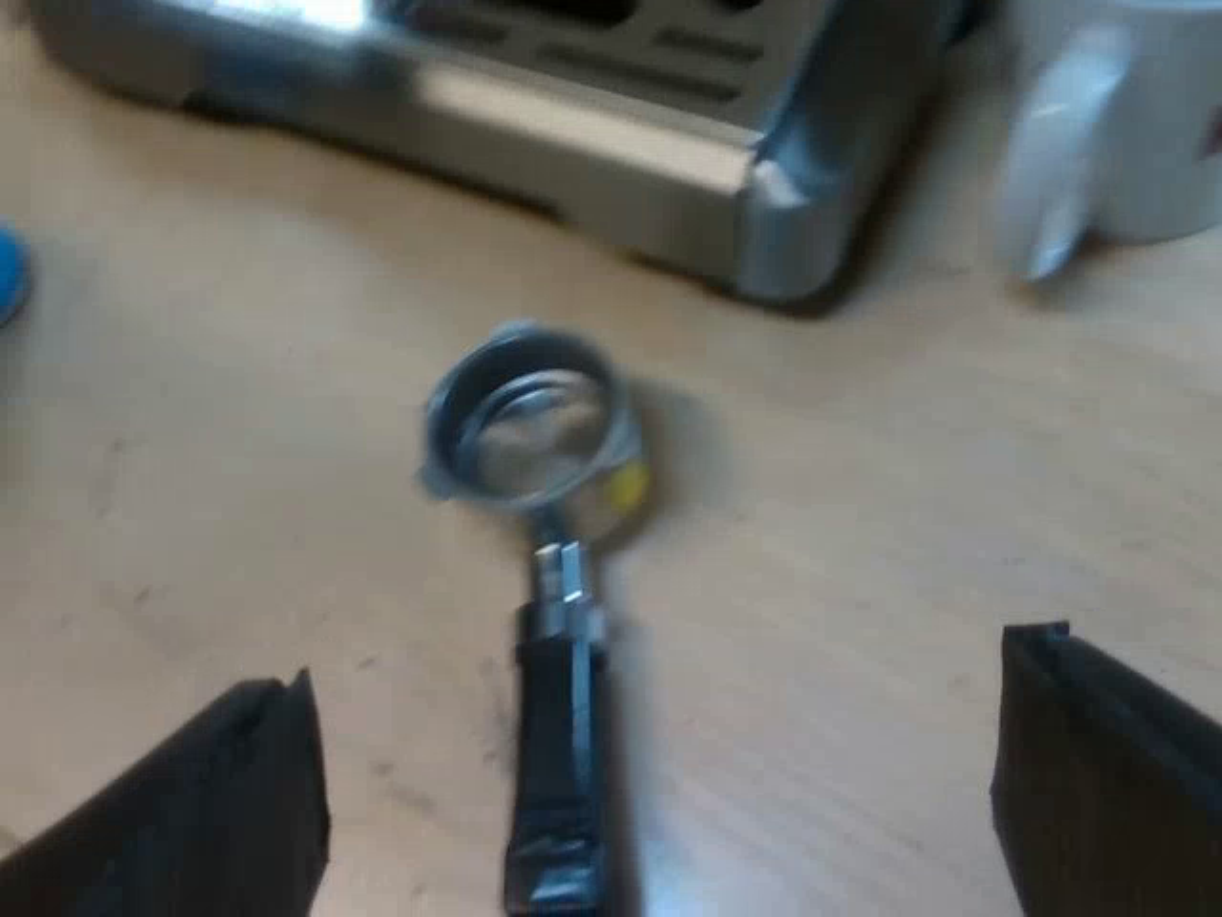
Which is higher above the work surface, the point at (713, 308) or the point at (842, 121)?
the point at (842, 121)

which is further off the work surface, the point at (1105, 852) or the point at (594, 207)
the point at (1105, 852)

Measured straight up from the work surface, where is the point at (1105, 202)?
19 mm

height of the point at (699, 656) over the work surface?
0 mm

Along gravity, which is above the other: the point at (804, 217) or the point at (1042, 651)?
the point at (1042, 651)

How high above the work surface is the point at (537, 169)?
37 mm

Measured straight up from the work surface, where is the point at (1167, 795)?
226 mm

